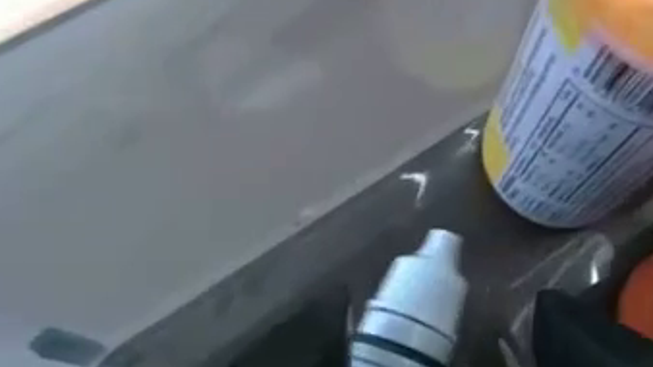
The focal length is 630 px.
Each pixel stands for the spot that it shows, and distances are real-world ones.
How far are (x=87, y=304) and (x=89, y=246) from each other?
1.3cm

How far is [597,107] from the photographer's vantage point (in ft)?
0.29

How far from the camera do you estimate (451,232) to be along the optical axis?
0.14 metres

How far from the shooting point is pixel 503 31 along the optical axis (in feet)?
0.52

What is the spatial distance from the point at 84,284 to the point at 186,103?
4.7 cm

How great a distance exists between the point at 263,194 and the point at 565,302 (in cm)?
7.4

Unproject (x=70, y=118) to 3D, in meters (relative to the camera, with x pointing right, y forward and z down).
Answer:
(-0.060, 0.156, -0.015)

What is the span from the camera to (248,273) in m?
0.14

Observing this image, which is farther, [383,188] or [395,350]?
[383,188]

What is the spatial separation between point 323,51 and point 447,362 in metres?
0.08

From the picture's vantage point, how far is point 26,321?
0.14 m

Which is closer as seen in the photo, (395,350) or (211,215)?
(395,350)

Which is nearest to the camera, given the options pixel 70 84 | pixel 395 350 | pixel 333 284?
pixel 395 350

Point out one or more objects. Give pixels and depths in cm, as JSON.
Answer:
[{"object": "dark label", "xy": [408, 354], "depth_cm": 11.6}]

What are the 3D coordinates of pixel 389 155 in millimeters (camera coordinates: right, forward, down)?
(15, 147, -6)

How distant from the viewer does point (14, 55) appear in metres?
0.16

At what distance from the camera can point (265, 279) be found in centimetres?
13.9

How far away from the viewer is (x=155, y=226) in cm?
14.5
